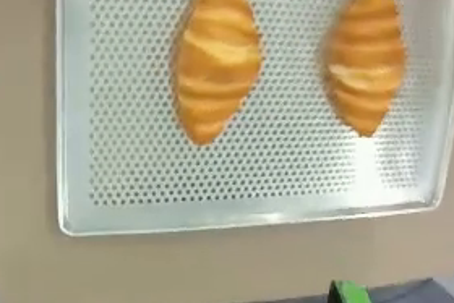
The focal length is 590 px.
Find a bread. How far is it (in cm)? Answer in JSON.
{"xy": [219, 42], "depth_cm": 46.2}
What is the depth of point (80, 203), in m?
0.523
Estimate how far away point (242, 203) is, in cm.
55.6
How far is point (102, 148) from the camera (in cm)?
51.4
